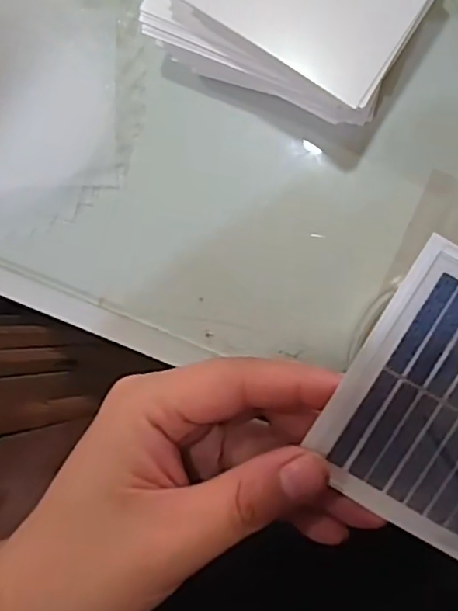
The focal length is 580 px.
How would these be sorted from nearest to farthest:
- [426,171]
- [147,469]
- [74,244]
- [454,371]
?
1. [454,371]
2. [147,469]
3. [426,171]
4. [74,244]

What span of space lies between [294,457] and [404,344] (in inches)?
2.11

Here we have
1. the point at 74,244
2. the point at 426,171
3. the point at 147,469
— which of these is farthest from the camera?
the point at 74,244

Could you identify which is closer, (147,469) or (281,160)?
(147,469)

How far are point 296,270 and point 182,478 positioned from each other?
0.382 feet

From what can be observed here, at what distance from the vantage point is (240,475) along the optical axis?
0.21 m

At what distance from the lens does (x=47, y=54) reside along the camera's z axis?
0.945 feet

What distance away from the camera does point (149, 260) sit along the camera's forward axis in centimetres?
30.7

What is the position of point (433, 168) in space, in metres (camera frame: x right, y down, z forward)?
(0.105, -0.070, 0.280)

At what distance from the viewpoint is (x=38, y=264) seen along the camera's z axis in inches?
12.36

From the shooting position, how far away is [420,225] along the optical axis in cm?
28.3

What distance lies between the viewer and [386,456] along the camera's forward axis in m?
0.21

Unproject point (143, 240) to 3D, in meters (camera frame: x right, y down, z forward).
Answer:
(-0.043, -0.035, 0.307)

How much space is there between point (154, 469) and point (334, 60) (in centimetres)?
16.6

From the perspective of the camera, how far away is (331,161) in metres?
0.29

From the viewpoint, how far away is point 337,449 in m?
0.21

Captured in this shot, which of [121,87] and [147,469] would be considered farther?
[121,87]

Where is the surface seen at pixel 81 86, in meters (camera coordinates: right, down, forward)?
(-0.075, -0.112, 0.293)

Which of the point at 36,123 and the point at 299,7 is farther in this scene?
the point at 36,123

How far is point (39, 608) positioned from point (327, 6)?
23.8cm

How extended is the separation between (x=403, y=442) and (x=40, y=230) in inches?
8.09

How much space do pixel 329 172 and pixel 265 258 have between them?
0.06m

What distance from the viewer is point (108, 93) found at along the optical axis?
0.30 metres
